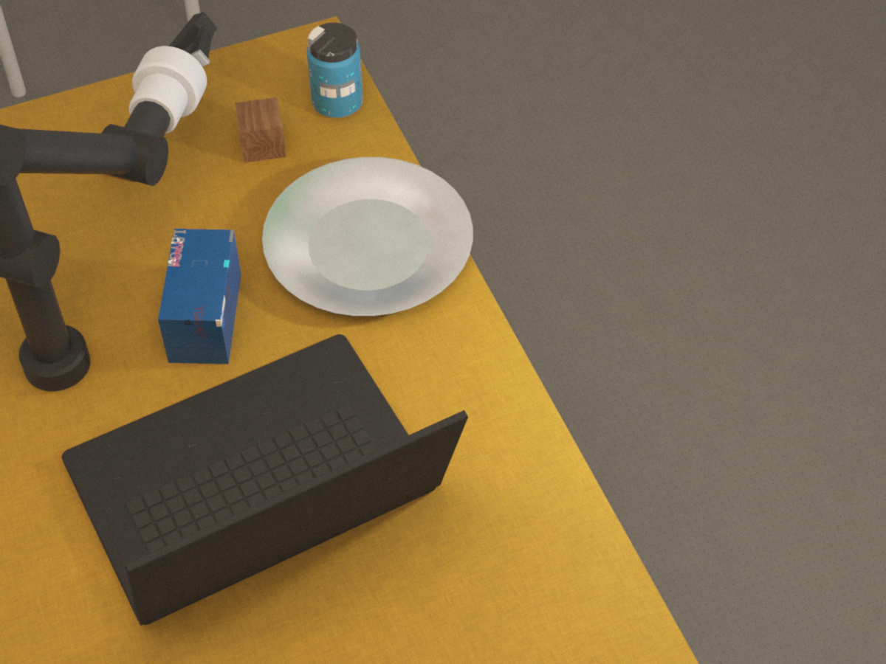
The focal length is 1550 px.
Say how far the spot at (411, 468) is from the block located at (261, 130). 57 cm
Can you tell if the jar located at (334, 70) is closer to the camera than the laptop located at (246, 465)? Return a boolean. false
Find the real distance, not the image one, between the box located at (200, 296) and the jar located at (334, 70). 38 cm
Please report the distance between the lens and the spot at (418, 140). 303 cm
